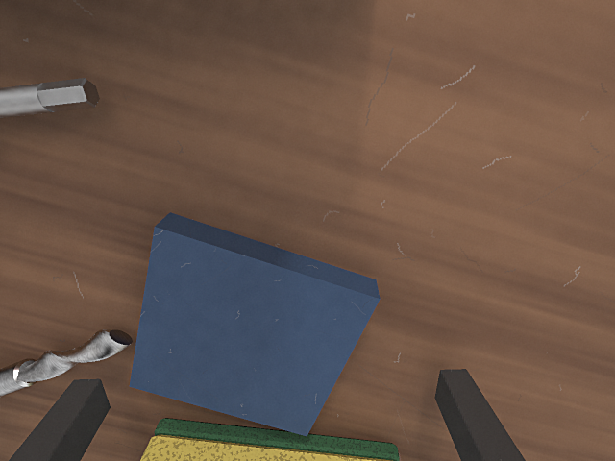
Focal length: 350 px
**Question:** What is the distance between the tile at (245, 325) and the spot at (393, 130), measured point to point?
**Answer:** approximately 6.5 cm

**Question:** need distance the spot at (147, 250) to the spot at (527, 303)
**Answer:** approximately 11.1 cm

**Question:** What's the z-distance of the spot at (147, 250) from the camera?
**Answer:** approximately 10.1 cm

**Question:** Give me the range from the camera to the spot at (393, 130).
**Answer:** approximately 8.3 cm

**Question:** In this picture, how far from the camera is the tile at (245, 325)?
**Answer:** approximately 9.9 cm

